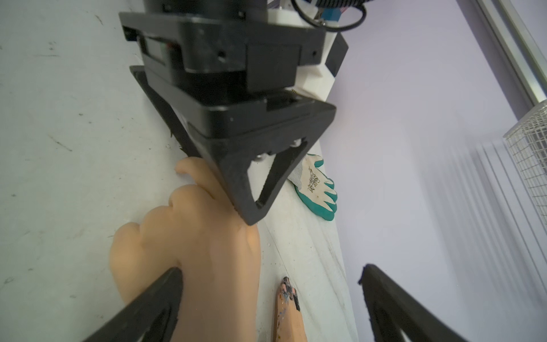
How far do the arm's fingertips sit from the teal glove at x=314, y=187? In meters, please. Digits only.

0.303

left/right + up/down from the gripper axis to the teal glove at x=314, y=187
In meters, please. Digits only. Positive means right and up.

(0.086, -0.117)

